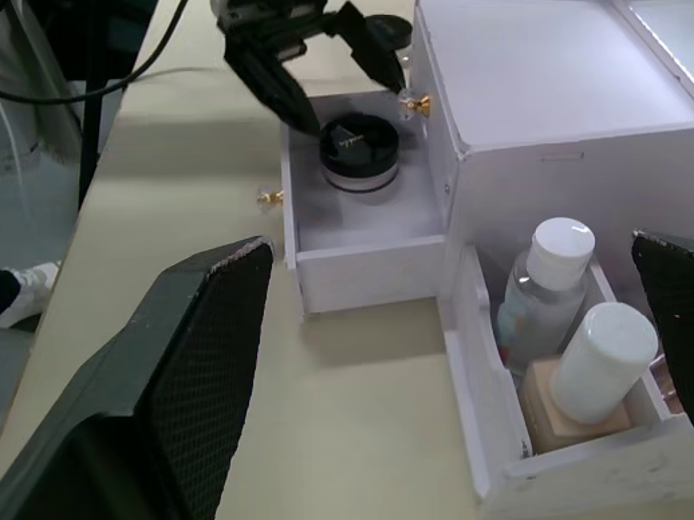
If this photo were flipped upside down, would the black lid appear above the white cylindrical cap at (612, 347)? No
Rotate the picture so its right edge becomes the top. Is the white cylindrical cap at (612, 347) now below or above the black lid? Above
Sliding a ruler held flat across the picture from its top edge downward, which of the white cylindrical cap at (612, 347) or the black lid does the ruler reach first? The black lid
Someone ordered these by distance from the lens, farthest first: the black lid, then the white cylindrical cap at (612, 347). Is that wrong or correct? Correct
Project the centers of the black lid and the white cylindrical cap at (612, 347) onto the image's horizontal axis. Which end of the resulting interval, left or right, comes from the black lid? Left
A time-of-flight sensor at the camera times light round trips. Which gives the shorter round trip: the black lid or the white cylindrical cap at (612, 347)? The white cylindrical cap
